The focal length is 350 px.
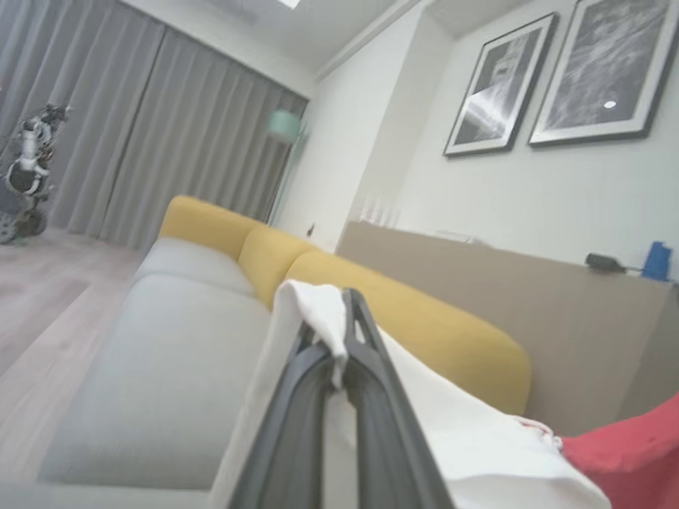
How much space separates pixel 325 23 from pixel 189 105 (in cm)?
145.1

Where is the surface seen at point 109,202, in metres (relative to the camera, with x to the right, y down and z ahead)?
(-2.104, -0.477, 3.120)

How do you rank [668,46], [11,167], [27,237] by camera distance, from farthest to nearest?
[27,237], [11,167], [668,46]

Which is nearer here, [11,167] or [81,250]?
[11,167]

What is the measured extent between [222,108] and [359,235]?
2.395 meters

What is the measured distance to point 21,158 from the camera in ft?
6.834

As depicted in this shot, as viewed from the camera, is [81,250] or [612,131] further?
[81,250]

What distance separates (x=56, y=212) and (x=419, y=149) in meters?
3.091

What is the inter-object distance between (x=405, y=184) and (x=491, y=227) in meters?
0.771

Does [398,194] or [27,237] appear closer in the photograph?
[398,194]

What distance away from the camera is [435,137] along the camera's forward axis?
1993mm

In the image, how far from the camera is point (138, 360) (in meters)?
0.710

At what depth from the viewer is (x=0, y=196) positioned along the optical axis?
7.045 ft

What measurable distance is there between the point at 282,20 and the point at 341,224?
2.119 metres

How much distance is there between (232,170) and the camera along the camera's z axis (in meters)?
3.518

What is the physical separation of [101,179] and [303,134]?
74.84 inches

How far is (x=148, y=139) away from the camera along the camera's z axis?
3182 mm

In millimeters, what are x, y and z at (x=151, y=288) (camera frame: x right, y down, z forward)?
(-679, 122, 1232)

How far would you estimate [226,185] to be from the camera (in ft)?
11.545

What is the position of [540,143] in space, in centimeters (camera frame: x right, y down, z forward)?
(76.8, -42.5, 133.7)

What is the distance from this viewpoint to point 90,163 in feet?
9.896

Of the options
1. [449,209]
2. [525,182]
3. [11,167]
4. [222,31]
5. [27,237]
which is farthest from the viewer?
[222,31]

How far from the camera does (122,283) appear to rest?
2.179m
